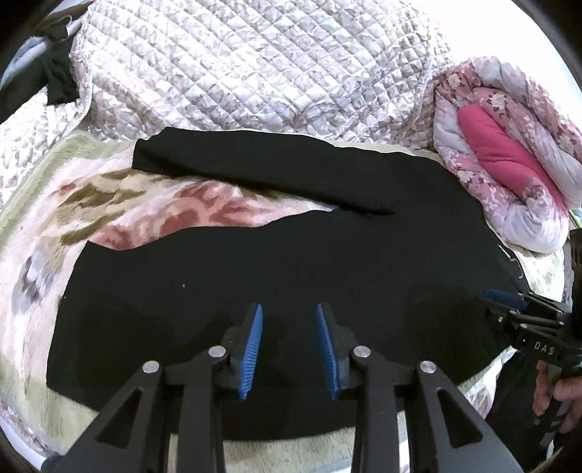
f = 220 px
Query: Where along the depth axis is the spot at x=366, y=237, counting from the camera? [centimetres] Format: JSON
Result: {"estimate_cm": 22.5}
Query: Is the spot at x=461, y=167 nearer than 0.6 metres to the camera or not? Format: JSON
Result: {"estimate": true}
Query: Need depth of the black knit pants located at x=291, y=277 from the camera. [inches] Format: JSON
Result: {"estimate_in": 7.2}
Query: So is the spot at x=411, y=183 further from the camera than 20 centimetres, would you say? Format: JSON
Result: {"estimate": true}
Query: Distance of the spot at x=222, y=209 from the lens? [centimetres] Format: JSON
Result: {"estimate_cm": 23.2}
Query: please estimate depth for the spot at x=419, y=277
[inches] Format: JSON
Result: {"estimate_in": 7.9}
